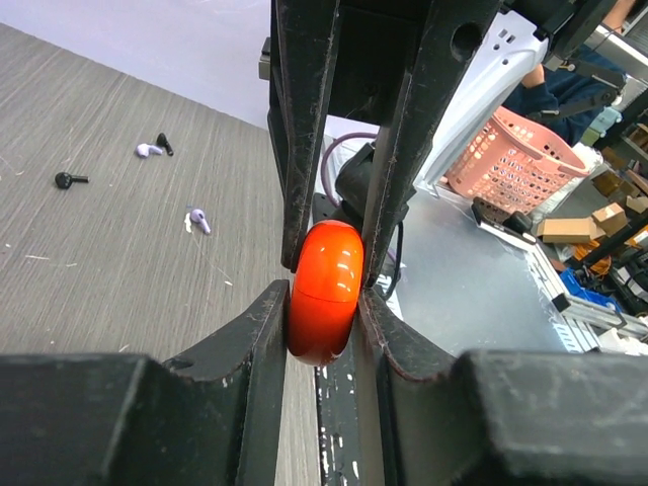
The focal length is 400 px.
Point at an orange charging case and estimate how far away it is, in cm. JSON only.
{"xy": [329, 267], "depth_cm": 11.5}
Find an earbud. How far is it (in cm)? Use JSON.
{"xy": [196, 217], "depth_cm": 45.6}
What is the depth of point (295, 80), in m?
0.12
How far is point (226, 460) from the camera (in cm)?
6.2
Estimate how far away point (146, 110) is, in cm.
56.0
